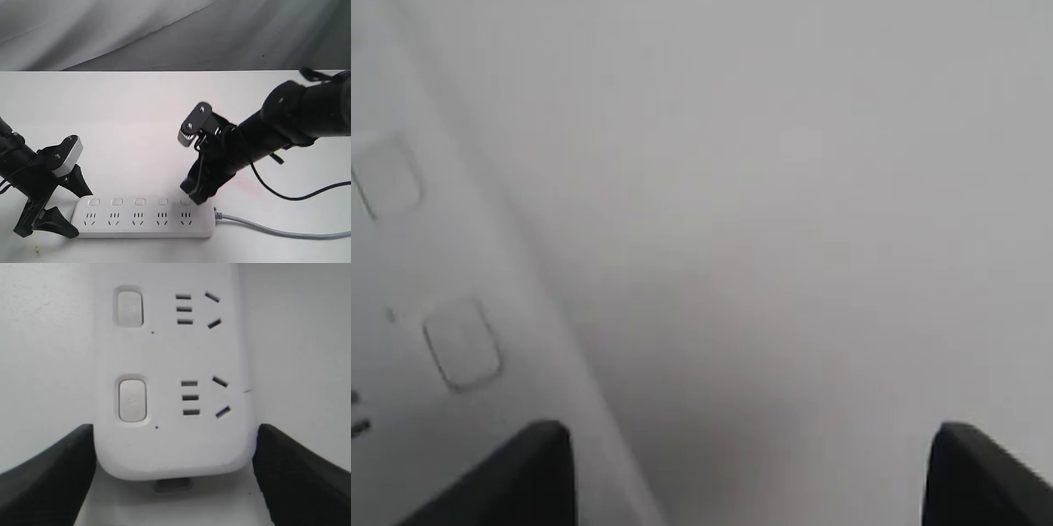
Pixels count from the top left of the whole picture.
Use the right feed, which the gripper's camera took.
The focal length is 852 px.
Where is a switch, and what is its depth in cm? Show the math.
Location: (464, 344)
Edges: (445, 308), (483, 384)
Size in pixels = √((483 - 445)² + (384 - 308)²) = 85 px
Real size ≈ 1.7 cm
Depth = focal length × real size / size in pixels = 852 × 1.7 / 85 = 17.0 cm
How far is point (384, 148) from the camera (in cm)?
17.8
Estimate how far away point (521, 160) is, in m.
0.202
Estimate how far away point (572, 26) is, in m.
0.214
